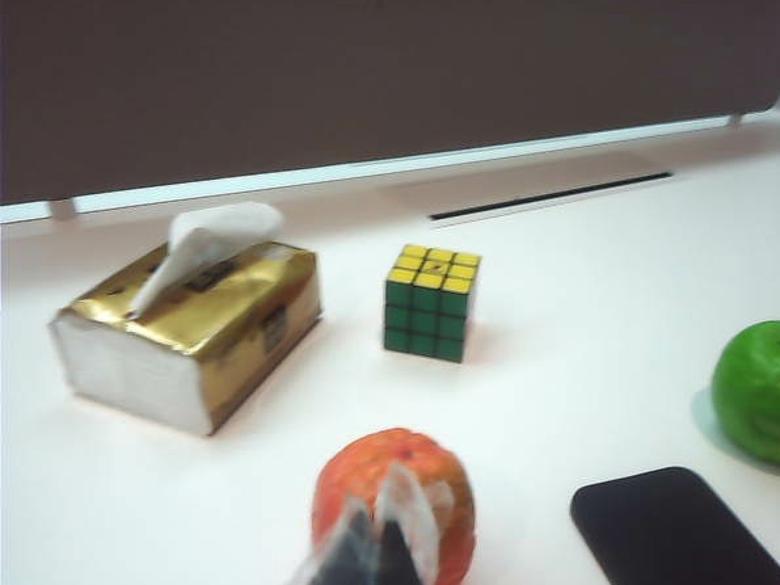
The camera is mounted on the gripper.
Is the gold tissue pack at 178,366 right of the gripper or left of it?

left

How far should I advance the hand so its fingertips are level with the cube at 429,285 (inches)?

11.0 in

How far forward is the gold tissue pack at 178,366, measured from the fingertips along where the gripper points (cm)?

19.4 cm

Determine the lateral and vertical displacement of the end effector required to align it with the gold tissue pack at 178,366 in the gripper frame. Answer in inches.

left: 5.0 in, down: 4.1 in

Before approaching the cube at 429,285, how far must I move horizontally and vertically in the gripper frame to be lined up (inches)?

right: 0.2 in, down: 4.0 in

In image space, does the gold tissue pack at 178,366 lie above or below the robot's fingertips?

above

